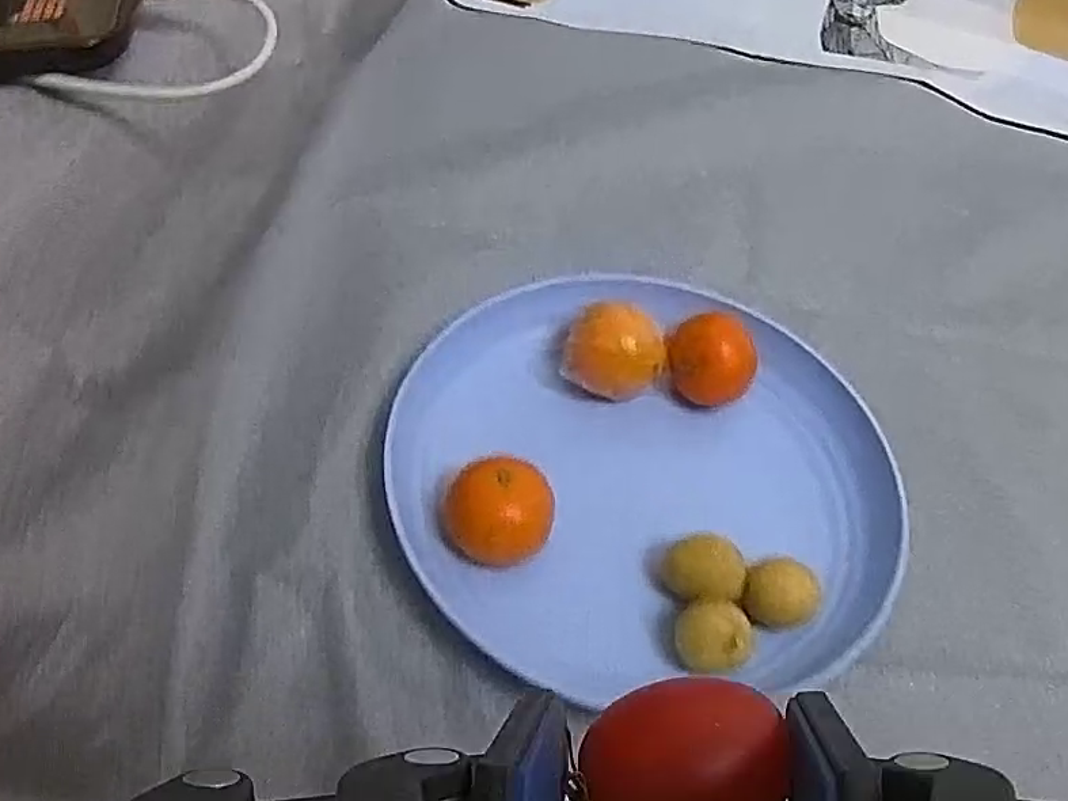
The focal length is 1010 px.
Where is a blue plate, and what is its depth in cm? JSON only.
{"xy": [789, 473], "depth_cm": 40.4}
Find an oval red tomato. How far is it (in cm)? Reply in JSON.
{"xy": [691, 760], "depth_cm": 13.4}
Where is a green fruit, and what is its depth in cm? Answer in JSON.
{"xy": [706, 565], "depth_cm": 35.1}
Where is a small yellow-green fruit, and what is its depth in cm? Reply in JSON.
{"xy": [713, 638], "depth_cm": 33.7}
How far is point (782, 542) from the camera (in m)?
0.383
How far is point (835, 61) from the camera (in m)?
0.599
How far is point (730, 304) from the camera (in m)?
0.425
